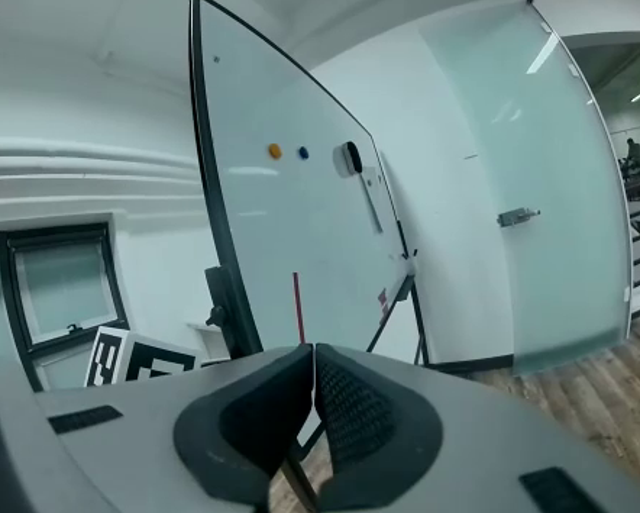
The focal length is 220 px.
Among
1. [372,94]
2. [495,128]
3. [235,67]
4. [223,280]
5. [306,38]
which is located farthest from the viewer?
[306,38]

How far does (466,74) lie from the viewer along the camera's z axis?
92.9 cm

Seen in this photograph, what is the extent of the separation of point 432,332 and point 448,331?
0.11 meters

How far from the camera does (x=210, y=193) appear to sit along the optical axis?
9.83 inches

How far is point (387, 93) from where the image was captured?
120.6 cm

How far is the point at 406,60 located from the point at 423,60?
119 mm

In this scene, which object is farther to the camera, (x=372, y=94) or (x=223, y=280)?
(x=372, y=94)

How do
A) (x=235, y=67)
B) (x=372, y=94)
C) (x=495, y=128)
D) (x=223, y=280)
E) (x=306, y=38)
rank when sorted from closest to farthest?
(x=223, y=280) → (x=235, y=67) → (x=495, y=128) → (x=372, y=94) → (x=306, y=38)

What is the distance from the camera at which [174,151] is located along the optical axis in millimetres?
1794

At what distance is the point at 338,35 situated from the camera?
1333 mm

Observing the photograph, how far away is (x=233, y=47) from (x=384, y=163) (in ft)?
3.92

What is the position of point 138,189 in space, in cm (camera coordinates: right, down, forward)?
(-159.0, -56.1, 151.0)

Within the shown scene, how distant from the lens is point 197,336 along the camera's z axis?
184.0cm

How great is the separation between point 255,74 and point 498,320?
5.557ft

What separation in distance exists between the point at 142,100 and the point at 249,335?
2611mm

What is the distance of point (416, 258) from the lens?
1347 mm

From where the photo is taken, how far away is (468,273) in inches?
47.21

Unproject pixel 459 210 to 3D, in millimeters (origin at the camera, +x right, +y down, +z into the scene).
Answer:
(833, -258, 1158)

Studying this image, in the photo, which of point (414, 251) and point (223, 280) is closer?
point (223, 280)

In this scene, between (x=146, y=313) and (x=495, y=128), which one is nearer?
(x=495, y=128)

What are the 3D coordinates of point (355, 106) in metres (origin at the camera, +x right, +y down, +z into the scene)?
(0.260, -1.058, 1.333)

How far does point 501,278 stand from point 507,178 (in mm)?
584

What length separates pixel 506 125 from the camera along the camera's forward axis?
0.91 meters
